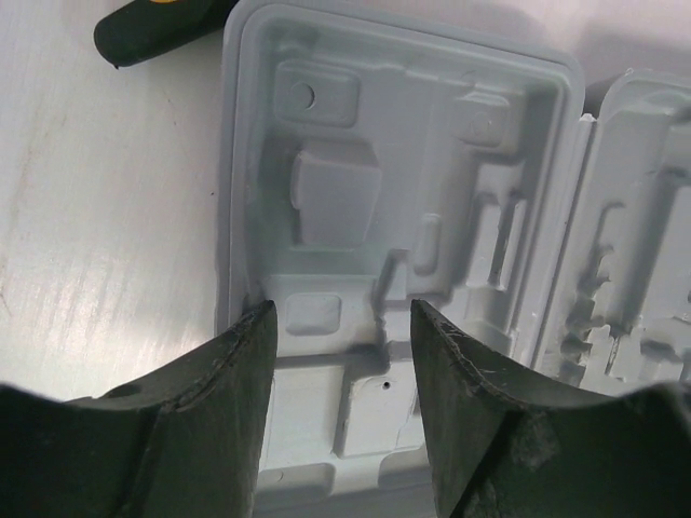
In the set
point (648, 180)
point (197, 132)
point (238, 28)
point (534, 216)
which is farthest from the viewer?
point (648, 180)

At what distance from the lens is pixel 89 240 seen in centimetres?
13.3

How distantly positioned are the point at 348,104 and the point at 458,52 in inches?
1.50

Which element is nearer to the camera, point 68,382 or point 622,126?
point 68,382

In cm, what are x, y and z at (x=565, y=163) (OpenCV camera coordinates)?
(7.9, -3.5, 15.2)

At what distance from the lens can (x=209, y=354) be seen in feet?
0.315

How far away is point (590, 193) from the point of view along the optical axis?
18.1 centimetres

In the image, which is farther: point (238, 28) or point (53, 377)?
point (53, 377)

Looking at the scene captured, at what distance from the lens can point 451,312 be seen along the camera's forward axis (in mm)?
172

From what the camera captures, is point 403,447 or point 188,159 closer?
point 188,159

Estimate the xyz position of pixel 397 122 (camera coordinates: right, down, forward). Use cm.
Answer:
(1.7, -4.7, 14.5)

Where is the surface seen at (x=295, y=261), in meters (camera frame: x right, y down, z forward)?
(-0.018, 0.001, 0.145)

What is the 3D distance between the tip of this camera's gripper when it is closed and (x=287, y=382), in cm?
3.6

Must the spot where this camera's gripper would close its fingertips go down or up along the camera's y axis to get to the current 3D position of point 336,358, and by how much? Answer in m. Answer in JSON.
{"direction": "down", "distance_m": 0.020}

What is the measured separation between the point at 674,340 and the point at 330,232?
0.659ft

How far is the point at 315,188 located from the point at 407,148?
0.125ft

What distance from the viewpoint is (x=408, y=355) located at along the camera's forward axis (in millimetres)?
169

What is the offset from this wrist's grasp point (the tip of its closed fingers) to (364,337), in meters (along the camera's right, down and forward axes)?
(0.008, 0.012, 0.016)

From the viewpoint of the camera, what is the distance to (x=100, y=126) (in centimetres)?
12.4

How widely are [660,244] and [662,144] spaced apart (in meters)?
0.045

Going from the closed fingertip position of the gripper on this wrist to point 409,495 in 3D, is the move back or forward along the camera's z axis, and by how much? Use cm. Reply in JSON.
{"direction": "forward", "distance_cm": 4.7}

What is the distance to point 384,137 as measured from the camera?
0.145 m

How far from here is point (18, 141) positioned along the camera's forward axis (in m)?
0.119

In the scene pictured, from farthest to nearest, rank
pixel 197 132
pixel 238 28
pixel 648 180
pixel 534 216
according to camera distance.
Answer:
pixel 648 180
pixel 534 216
pixel 197 132
pixel 238 28

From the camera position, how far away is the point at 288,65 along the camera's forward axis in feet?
0.421

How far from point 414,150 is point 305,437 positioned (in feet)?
0.393

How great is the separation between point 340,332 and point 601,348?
0.132 metres
